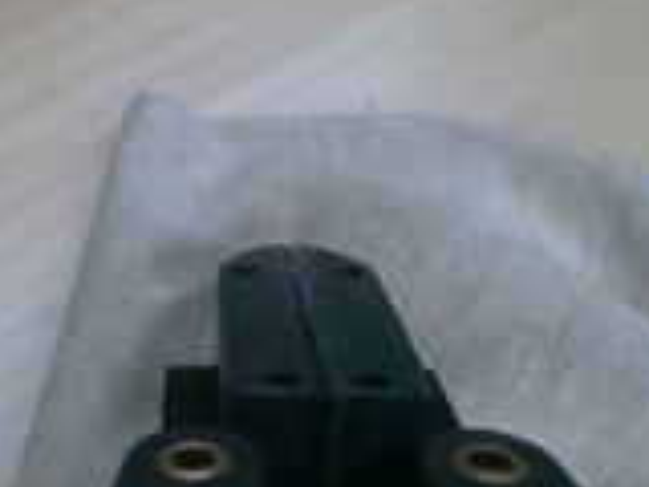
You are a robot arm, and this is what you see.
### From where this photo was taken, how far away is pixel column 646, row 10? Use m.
0.163 meters

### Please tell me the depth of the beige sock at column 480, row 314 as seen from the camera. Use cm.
11.5 centimeters

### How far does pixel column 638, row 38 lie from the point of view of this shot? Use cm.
15.9 centimeters

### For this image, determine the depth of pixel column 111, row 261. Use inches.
4.2 inches

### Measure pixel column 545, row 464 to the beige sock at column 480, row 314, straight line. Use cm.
4.4 centimeters

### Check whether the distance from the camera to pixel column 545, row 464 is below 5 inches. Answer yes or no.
yes

